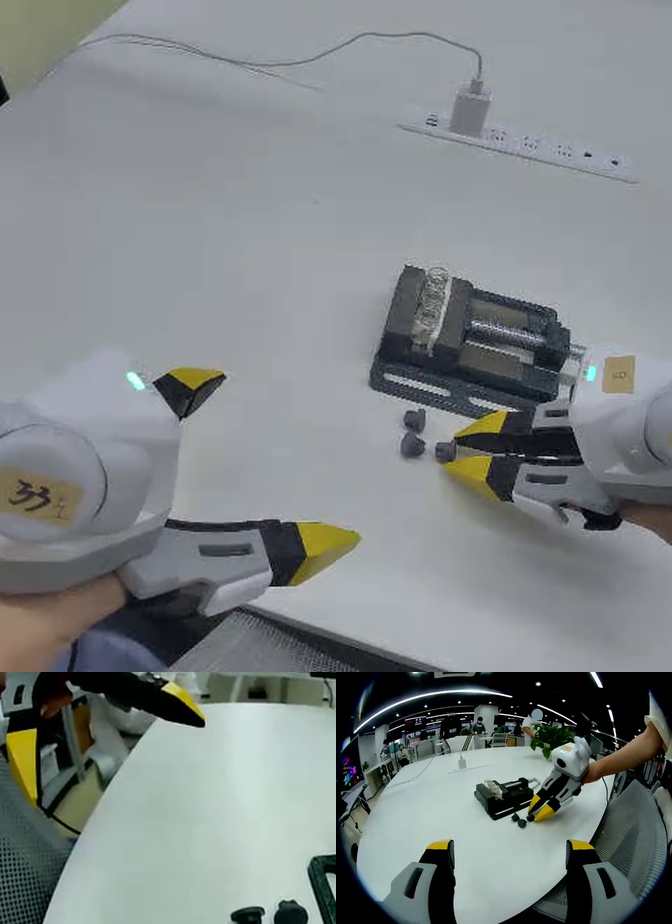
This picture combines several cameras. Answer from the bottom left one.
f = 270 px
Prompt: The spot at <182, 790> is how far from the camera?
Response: About 10 in.

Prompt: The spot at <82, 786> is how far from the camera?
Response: About 79 in.

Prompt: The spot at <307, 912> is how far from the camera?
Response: About 5 in.

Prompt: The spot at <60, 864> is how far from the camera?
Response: About 9 in.

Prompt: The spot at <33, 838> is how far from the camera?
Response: About 8 in.

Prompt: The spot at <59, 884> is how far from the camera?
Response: About 7 in.

